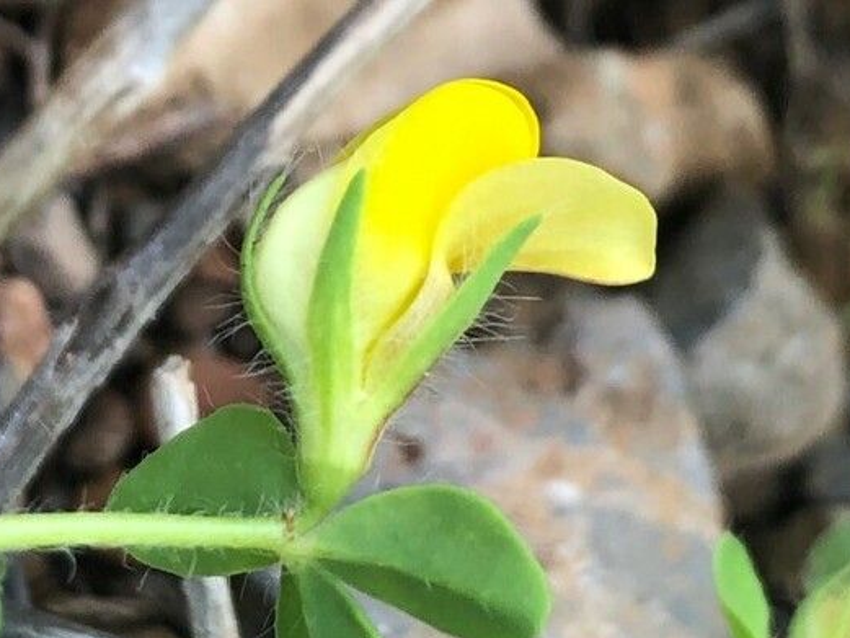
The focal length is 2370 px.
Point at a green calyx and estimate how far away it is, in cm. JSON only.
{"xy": [336, 345], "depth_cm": 7.2}
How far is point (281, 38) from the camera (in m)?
0.11
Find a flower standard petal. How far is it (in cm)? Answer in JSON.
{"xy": [428, 183], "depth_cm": 7.3}
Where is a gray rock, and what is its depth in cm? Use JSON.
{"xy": [749, 338], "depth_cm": 11.4}
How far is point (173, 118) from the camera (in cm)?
10.3
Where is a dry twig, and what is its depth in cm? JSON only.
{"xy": [198, 589], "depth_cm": 8.7}
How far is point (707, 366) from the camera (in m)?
0.11
